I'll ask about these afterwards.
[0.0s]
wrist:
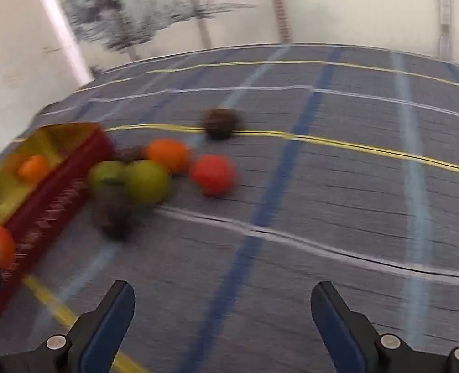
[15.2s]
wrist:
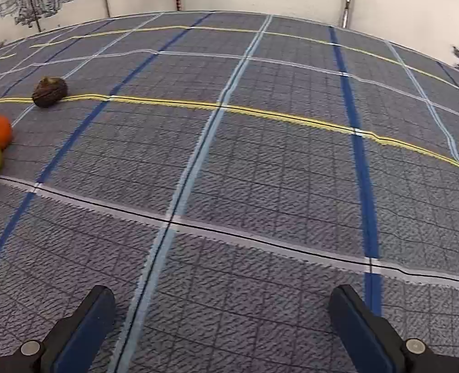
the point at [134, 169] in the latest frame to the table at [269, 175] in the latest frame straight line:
8.3 centimetres
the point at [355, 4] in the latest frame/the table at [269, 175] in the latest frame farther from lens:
the point at [355, 4] in the latest frame
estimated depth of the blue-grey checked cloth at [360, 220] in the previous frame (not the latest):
16.7 centimetres
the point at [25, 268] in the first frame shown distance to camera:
18.9 centimetres
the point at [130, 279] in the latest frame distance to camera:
12.0 centimetres
